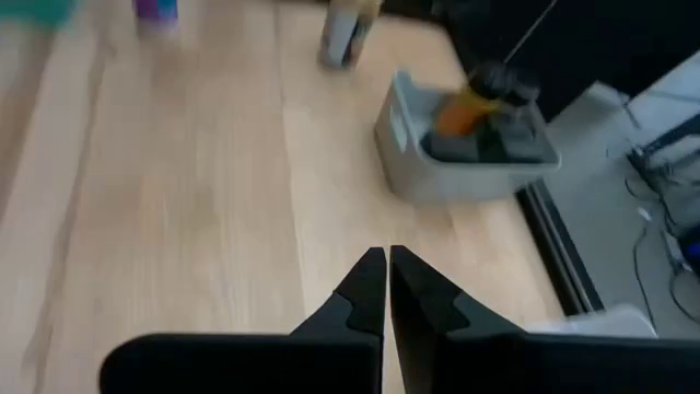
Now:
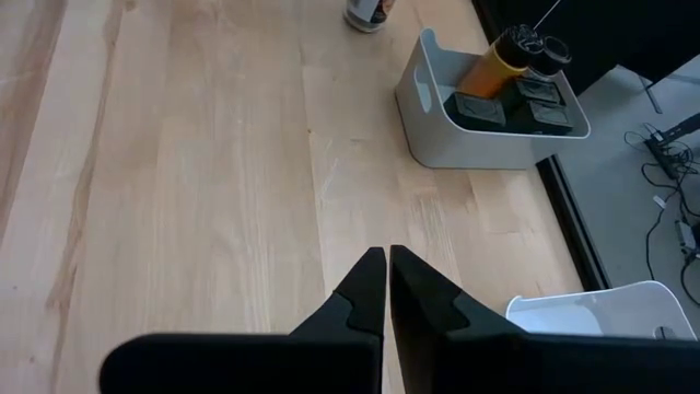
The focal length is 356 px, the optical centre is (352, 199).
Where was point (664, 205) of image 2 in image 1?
[648, 217]
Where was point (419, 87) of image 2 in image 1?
[395, 126]
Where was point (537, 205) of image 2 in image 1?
[516, 233]
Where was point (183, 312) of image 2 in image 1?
hidden
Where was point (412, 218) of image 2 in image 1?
hidden
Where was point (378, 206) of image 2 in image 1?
[359, 242]
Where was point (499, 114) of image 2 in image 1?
[472, 150]
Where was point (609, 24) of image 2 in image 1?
[582, 47]
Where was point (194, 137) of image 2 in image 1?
[175, 182]
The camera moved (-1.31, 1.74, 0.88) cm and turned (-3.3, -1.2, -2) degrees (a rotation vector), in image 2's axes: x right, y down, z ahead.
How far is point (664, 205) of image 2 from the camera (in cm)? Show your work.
In image 1: (648, 217)
Lens distortion: small
With the camera's turn undone = (648, 217) rotated by (3.3, 1.2, 2) degrees = (660, 207)
Shift in x = 660 − 664 = -4 px, too small to triangulate
Depth ≈ 193.9 cm
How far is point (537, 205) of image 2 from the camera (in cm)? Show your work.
In image 1: (516, 233)
Lens distortion: small
With the camera's turn undone = (516, 233) rotated by (3.3, 1.2, 2) degrees = (523, 218)
Shift in x = 523 − 537 = -14 px
Pixels from centre = 523 − 352 = 171 px
Depth = (focal length × move right − pixels from centre × move ahead) ÷ shift = (356 × (-1.31) − 171 × 0.88) ÷ (-14) = (-466.36 − 150.48) ÷ (-14) = -616.84 ÷ (-14) = 44.1 cm
